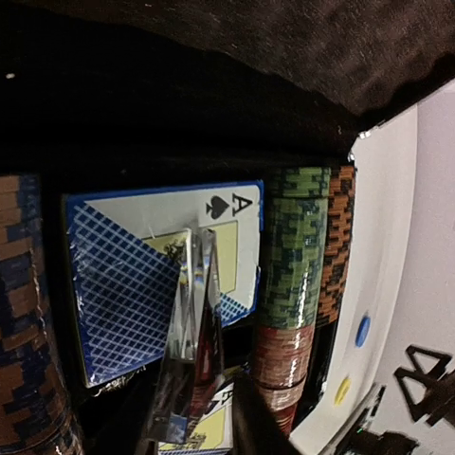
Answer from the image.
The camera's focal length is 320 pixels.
Q: Is the blue round button less than 20 cm from the gripper's fingertips?
A) Yes B) No
A: B) No
